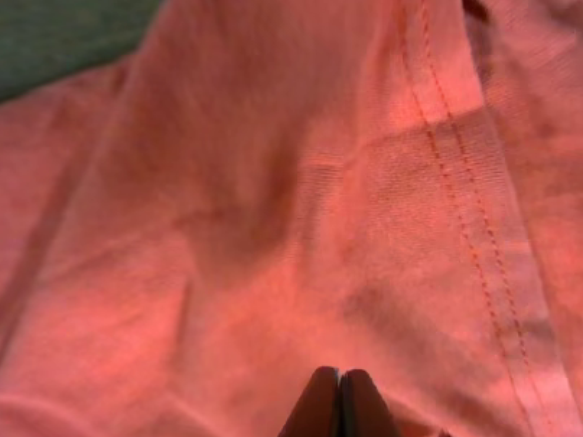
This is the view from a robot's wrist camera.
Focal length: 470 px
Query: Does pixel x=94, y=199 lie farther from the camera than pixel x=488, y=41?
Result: yes
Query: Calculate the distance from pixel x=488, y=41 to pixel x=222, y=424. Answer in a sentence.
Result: Between pixel x=488, y=41 and pixel x=222, y=424, the distance is 0.136 m.
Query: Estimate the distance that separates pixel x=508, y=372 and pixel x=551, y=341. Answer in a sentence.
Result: As the crow flies, pixel x=508, y=372 to pixel x=551, y=341 is 0.015 m.
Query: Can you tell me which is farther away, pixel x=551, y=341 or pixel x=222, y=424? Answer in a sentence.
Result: Depth comparison of pixel x=551, y=341 and pixel x=222, y=424: the farther is pixel x=222, y=424.
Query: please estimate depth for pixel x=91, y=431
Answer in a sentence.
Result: Pixel x=91, y=431 is at a depth of 0.163 m.
